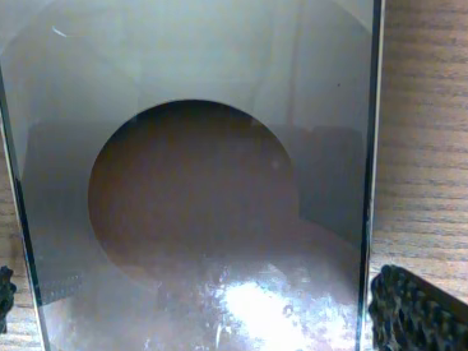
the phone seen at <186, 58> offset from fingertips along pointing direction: 18 mm
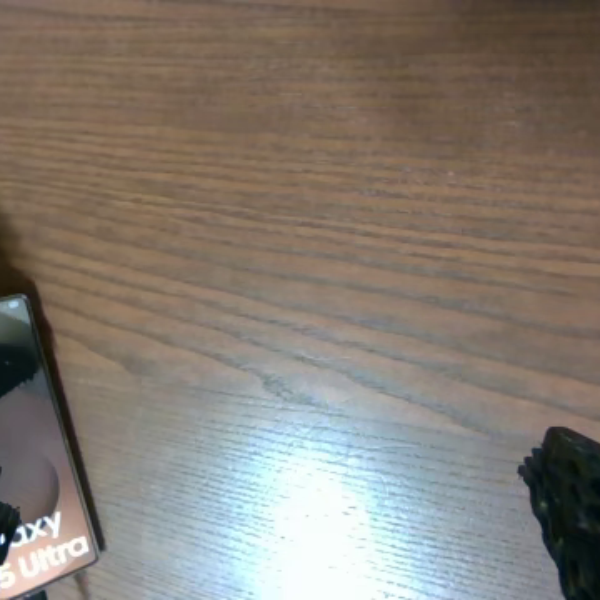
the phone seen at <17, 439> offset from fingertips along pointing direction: 179 mm
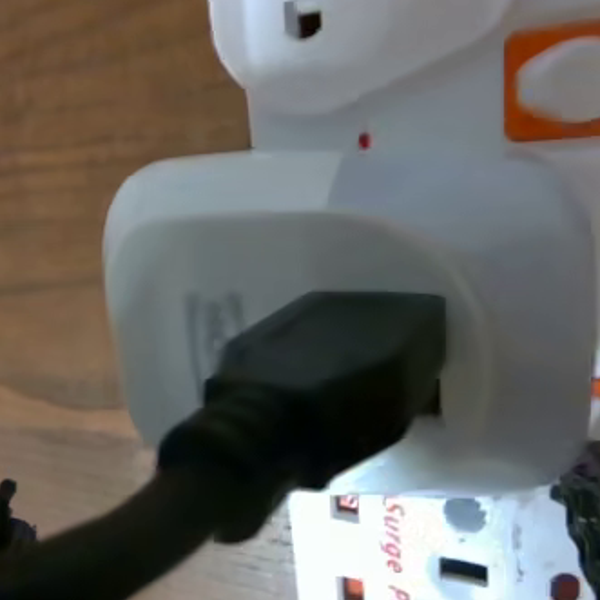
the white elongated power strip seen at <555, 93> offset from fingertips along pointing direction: 17 mm
